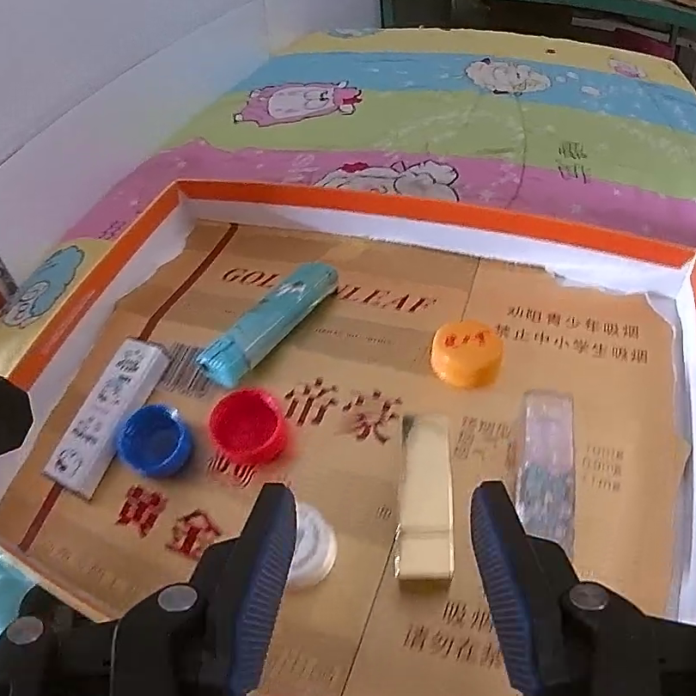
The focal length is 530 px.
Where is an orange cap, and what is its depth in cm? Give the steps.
Position in the image: (467, 351)
Endpoints: (430, 354), (502, 354)
Size in the image = 502 - 430 = 72 px
Actual size ≈ 2.9 cm
Depth = focal length × actual size / size in the image = 530 × 2.9 / 72 = 21.3 cm
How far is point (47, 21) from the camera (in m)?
0.257
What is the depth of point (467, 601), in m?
0.162
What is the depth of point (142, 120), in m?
0.388
